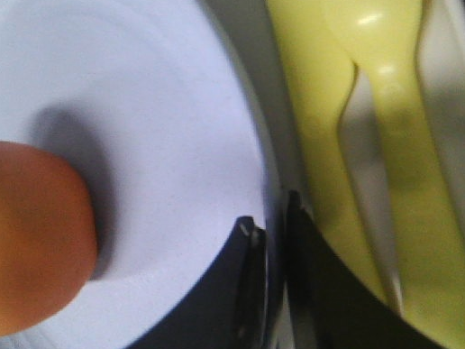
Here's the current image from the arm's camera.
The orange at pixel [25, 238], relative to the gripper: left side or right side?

left

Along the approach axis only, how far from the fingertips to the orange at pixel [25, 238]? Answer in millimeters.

24 mm

